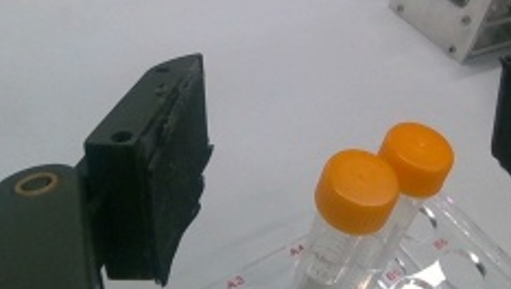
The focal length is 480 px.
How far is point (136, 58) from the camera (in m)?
0.34
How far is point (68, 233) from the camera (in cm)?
5.8
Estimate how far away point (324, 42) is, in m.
0.40
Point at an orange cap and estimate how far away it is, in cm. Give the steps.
Location: (357, 187)
Edge pixels: (338, 229), (374, 156)
Size in pixels = sqrt((374 - 338)^2 + (229 - 156)^2) = 81 px
True size: about 2.1 cm
Distance from the camera = focal length * true size / size in pixels = 480 * 2.1 / 81 = 12.4 cm
